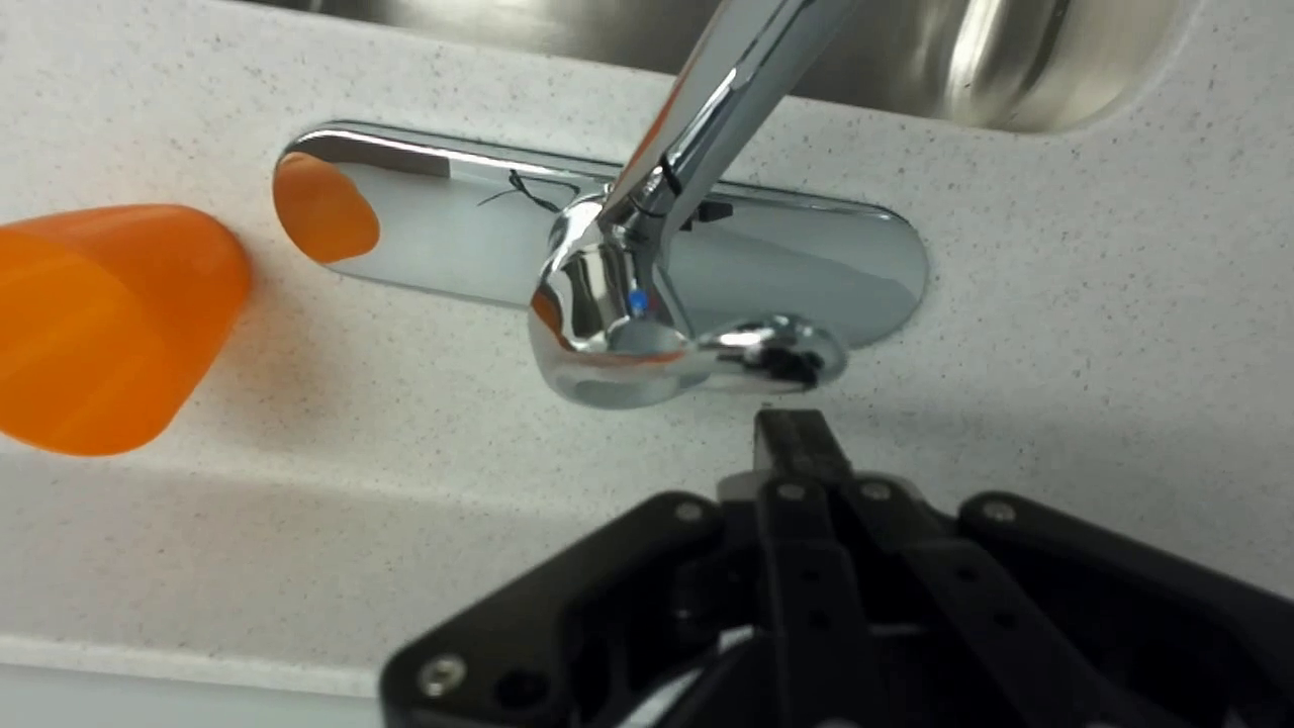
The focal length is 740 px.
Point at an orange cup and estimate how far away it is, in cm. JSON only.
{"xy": [111, 325], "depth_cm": 28.8}
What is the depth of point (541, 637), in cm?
9.2
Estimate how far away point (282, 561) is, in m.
0.31
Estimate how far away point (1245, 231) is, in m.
0.30
